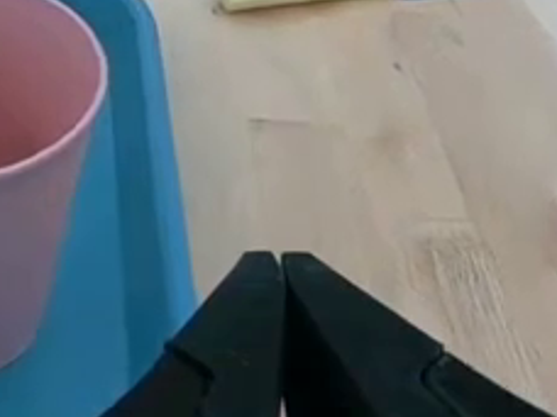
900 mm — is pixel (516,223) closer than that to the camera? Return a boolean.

true

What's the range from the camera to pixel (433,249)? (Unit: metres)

0.344 m

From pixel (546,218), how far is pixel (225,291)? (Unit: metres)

0.310 m

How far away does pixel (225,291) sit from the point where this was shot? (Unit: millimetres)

91 mm

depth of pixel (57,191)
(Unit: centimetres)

20.2 cm

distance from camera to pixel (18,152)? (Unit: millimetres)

242 mm

